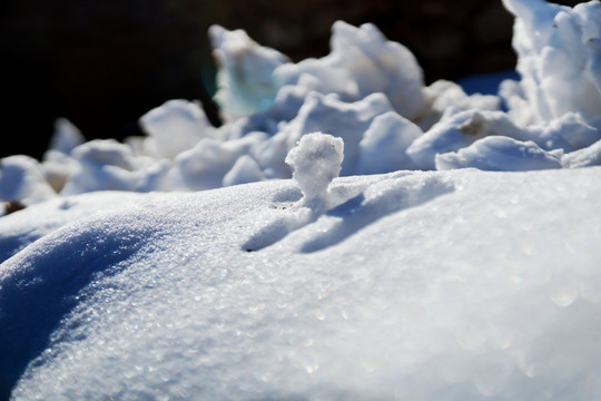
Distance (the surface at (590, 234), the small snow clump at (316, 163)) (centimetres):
17
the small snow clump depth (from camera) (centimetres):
51
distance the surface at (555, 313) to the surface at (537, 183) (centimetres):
8
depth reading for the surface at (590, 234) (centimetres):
46
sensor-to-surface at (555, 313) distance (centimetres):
44
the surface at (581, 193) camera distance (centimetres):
48
